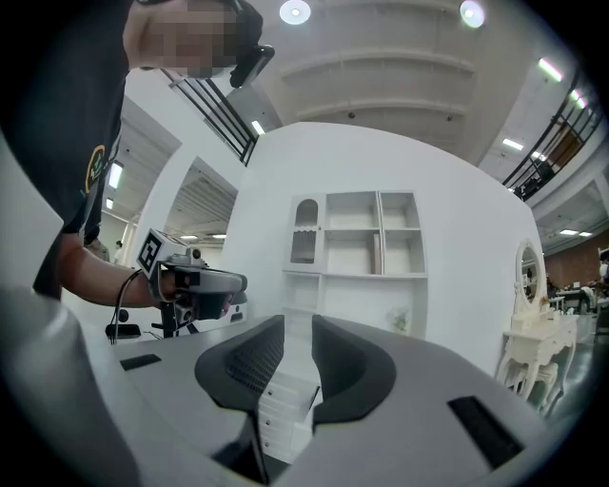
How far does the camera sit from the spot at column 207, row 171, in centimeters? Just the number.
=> 151.1
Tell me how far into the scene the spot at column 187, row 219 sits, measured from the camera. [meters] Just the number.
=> 3.349
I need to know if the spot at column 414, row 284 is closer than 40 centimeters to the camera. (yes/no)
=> No.
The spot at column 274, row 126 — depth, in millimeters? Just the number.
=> 3777
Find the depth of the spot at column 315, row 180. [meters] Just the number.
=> 1.537
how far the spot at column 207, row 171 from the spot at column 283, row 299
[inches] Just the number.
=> 69.7
